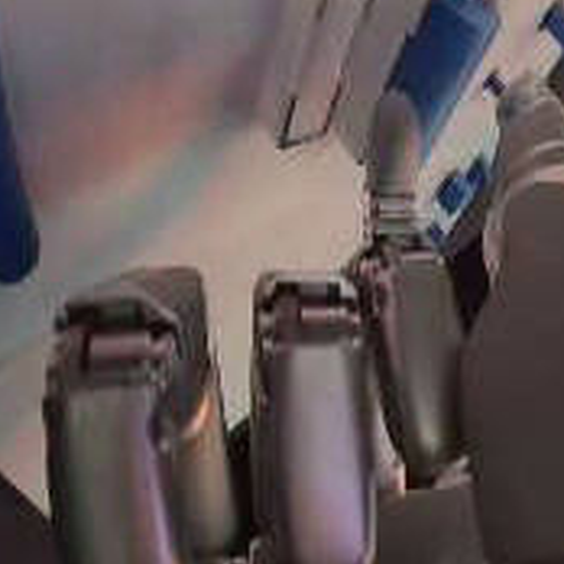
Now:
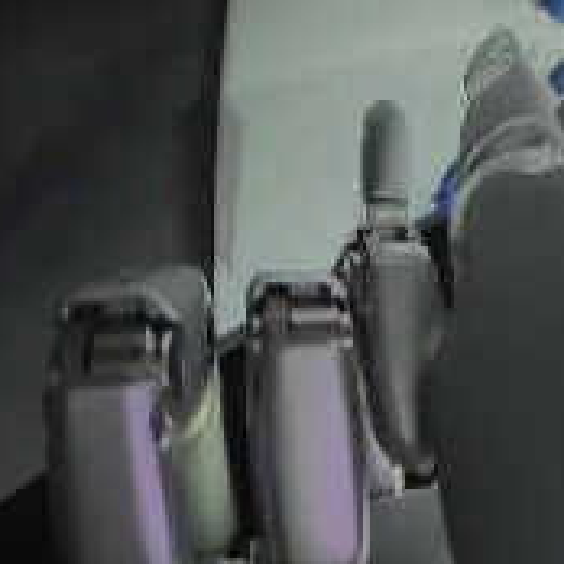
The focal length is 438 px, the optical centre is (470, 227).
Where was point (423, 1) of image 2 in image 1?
[190, 200]
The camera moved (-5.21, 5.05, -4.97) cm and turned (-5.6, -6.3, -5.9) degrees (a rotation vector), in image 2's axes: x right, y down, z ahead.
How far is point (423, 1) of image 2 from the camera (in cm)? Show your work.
In image 1: (190, 200)
Lens distortion: too large to triangulate
Estimated depth: about 17.8 cm
